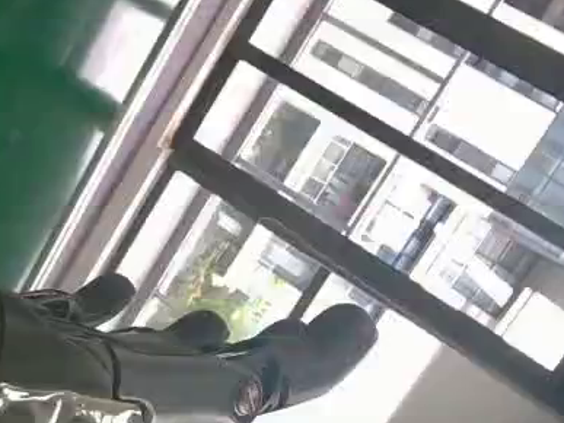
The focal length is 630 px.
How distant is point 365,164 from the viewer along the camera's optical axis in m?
2.975

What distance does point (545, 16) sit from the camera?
9.332 feet

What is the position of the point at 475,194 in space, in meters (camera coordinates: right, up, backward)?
(0.833, 0.079, -2.874)

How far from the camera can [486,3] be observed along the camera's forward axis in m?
2.898

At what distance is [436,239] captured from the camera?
9.569ft

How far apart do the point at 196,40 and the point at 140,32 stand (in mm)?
1996

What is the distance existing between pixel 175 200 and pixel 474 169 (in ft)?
4.607

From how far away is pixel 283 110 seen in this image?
3.024 metres

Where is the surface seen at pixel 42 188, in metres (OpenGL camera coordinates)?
(-0.314, 0.029, -0.797)

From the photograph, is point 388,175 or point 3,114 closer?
point 3,114

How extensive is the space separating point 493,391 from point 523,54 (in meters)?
1.432

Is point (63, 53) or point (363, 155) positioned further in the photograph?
point (363, 155)

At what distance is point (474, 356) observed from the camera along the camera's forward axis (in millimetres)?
2811

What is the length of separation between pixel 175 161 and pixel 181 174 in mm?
71

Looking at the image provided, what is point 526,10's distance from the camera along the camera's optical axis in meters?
2.860

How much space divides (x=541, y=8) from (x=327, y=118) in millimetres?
1041

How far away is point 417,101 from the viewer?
293.8cm

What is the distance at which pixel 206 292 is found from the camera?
3.130 m

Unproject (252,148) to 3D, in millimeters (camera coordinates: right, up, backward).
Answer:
(-149, 309, -3052)

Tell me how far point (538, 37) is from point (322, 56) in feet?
3.070

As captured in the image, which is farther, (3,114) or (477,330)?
(477,330)
